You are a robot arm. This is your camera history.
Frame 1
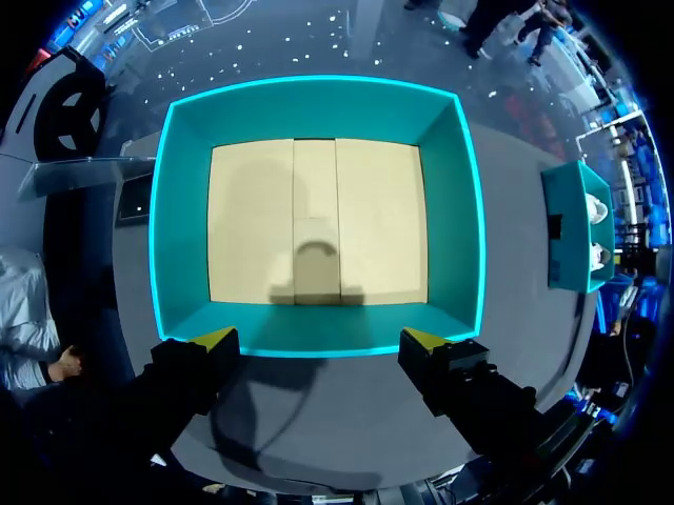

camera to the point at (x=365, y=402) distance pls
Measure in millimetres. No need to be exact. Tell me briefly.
I'd say 342 millimeters.
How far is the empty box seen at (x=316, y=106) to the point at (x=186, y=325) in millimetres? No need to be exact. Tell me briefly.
My estimate is 322 millimeters.
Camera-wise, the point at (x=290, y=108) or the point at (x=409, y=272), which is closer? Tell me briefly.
The point at (x=290, y=108), it seems.
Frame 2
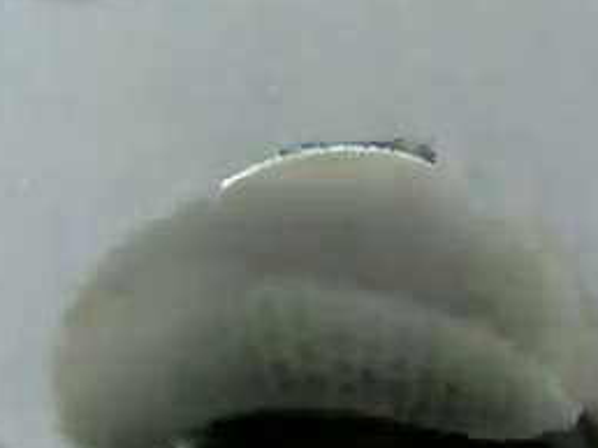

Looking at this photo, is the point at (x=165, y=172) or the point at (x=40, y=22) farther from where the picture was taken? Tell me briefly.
The point at (x=40, y=22) is the more distant one.
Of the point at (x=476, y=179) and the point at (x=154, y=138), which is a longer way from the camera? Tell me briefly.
It would be the point at (x=154, y=138).
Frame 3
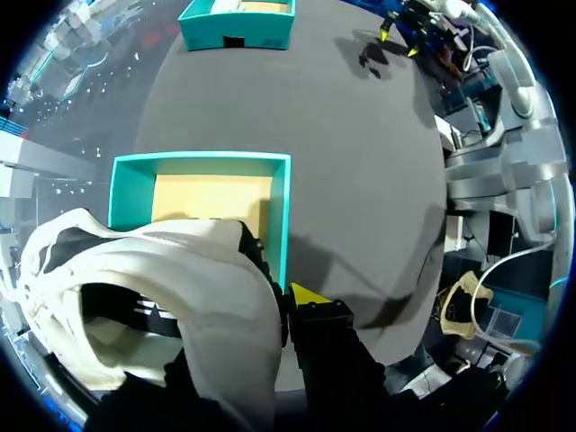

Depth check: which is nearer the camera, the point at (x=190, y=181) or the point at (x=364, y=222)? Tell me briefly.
It's the point at (x=190, y=181).
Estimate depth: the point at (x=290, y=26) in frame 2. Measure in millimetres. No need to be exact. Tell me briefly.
About 164 millimeters from the camera.
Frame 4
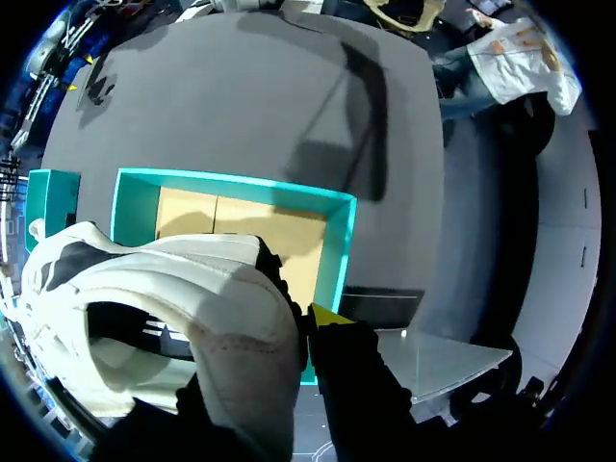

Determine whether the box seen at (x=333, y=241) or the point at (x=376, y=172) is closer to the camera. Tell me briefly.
The box seen at (x=333, y=241), I think.
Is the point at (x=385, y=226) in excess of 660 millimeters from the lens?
nope
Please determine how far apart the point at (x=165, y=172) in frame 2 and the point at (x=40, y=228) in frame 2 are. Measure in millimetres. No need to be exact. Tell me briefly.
roughly 57 millimeters
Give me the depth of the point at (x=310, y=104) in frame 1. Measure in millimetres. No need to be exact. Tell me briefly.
Around 238 millimeters.
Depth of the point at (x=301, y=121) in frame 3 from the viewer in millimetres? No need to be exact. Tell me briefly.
410 millimeters.
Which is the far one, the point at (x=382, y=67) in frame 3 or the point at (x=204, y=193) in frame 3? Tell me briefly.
The point at (x=382, y=67) in frame 3, I'd say.
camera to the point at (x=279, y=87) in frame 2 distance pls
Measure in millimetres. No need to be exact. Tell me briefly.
161 millimeters or so.
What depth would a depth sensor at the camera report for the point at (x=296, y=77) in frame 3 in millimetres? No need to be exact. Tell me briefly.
408 millimeters.
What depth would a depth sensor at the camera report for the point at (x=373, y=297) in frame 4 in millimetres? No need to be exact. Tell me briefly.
Looks like 406 millimeters.
